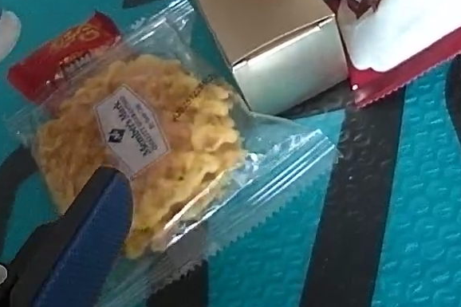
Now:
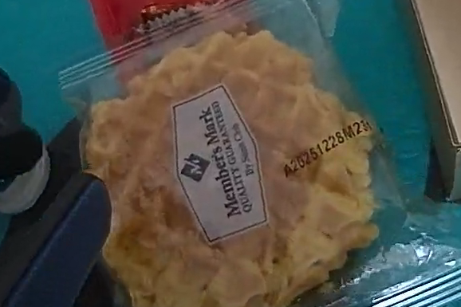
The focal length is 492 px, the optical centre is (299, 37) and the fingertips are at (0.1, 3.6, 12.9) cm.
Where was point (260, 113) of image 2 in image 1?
[151, 95]
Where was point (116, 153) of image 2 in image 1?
[61, 147]
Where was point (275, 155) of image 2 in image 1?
[166, 114]
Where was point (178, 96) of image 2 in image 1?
[96, 101]
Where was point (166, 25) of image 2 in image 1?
[77, 68]
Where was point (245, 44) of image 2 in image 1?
[133, 64]
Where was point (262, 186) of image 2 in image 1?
[162, 132]
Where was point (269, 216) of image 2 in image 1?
[169, 148]
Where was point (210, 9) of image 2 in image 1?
[102, 51]
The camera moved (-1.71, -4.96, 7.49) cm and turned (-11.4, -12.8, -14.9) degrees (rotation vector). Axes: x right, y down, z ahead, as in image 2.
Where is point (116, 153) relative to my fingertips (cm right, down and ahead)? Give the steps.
Same point in image 1: (61, 147)
Lens distortion: large, but it has little effect on this depth
With the camera's turn undone = (61, 147) rotated by (11.4, 12.8, 14.9) degrees = (181, -2)
Disparity in y = -2 − 153 = -155 px
Pixels from centre = -2 − 37 = -39 px
Depth = (focal length × move down − pixels from centre × move ahead) / disparity = (492 × (-4.96) − (-39) × 7.49) / (-155) = (-2440.32 − (-292.11)) / (-155) = -2148.21 / (-155) = 13.9 cm
Right of the camera ≈ -5.5 cm
Down from the camera ≈ 3.5 cm
Offset = (right, down, depth) − fingertips = (-5.5, 3.5, 13.9) − (0.1, 3.6, 12.9) = (-5.6, -0.1, 1.0) cm
If I closed now, would that point be between the fingertips? no
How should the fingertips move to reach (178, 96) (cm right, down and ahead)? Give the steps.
Same point in image 1: (96, 101)
Lens distortion: large, but it has little effect on this depth
With the camera's turn undone = (96, 101) rotated by (11.4, 12.8, 14.9) degrees = (218, -35)
Disparity in y = -35 − 96 = -131 px
Pixels from centre = -35 − 37 = -72 px
Depth = (focal length × move down − pixels from centre × move ahead) / disparity = (492 × (-4.96) − (-72) × 7.49) / (-131) = (-2440.32 − (-539.28)) / (-131) = -1901.04 / (-131) = 14.5 cm
Right of the camera = (x − centre x) × depth / focal length = (178 − 299) × 14.5 / 492 = -3.6 cm
Down from the camera = (y − centre y) × depth / focal length = (96 − 37) × 14.5 / 492 = 1.7 cm
Offset = (right, down, depth) − fingertips = (-3.6, 1.7, 14.5) − (0.1, 3.6, 12.9) = (-3.7, -1.9, 1.6) cm
If I closed now, would that point be between the fingertips? no
